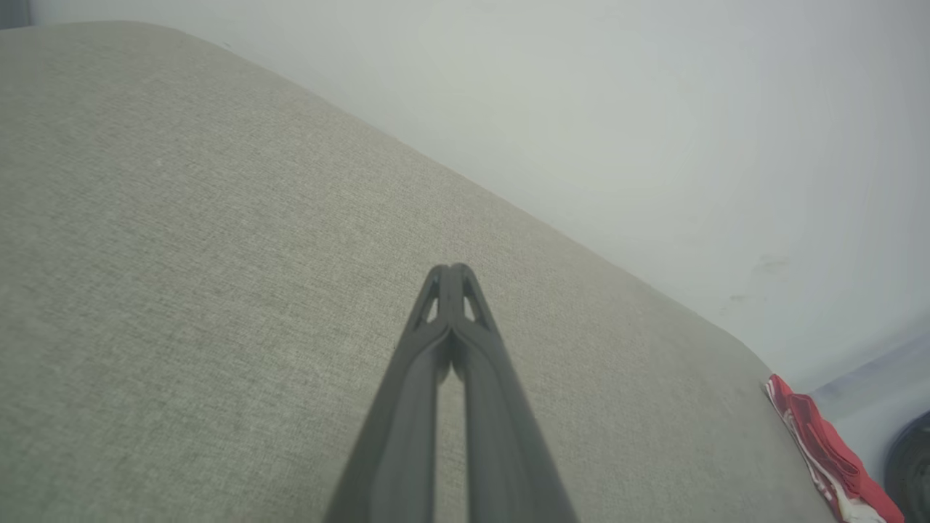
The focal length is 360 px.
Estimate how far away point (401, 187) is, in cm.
35.7
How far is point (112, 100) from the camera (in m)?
0.24
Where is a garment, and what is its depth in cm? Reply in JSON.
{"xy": [827, 458], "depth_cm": 39.8}
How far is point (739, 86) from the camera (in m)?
0.55
